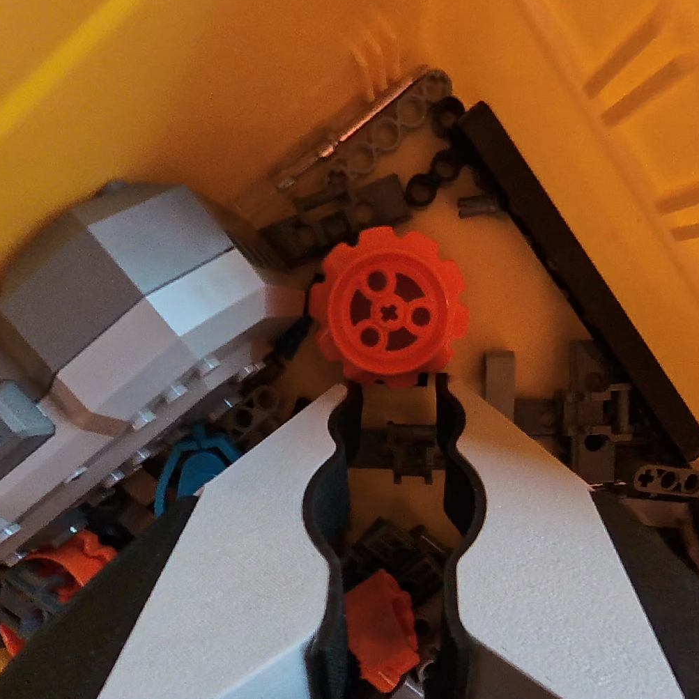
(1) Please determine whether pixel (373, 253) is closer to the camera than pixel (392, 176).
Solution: yes
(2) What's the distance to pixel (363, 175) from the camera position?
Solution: approx. 15.1 centimetres
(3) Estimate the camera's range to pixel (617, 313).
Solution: approx. 13.5 centimetres
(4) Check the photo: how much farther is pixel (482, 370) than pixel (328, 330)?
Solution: approx. 2.2 centimetres
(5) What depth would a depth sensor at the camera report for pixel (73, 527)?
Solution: approx. 13.1 centimetres
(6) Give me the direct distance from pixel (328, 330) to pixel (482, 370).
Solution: approx. 4.8 centimetres
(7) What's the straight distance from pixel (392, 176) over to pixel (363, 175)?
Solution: approx. 0.8 centimetres
